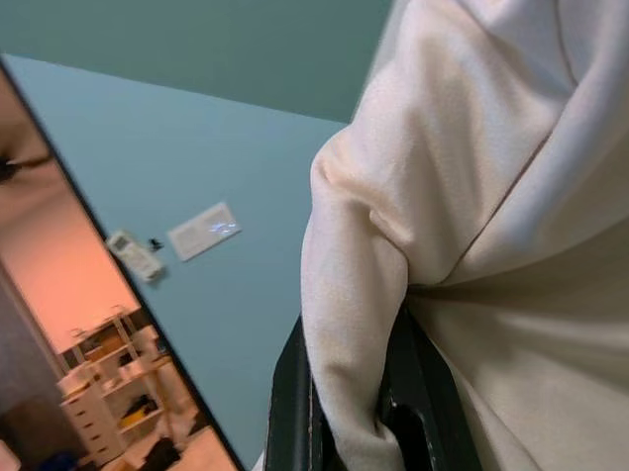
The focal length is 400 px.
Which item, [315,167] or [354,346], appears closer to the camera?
[354,346]

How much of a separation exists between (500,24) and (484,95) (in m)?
0.012

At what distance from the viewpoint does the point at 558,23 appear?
65mm

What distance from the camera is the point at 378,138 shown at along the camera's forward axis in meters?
0.082

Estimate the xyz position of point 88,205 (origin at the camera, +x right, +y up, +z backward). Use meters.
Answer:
(-0.568, 0.076, -1.006)

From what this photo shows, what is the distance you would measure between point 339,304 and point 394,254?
0.058ft

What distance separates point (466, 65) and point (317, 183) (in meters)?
0.037

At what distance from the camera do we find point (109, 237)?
996 millimetres

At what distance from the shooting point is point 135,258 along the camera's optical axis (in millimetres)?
986

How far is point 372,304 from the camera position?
71 mm

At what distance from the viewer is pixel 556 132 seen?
68 mm

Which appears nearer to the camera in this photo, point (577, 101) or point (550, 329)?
point (577, 101)

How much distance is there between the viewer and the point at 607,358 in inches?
3.51

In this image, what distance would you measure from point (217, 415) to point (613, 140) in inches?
39.97

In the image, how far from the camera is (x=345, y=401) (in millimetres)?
64

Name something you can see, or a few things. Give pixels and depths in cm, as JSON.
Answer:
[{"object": "cloth", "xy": [472, 246], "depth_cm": 8.3}]

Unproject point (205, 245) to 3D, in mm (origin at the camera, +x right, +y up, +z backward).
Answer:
(-262, -25, -965)
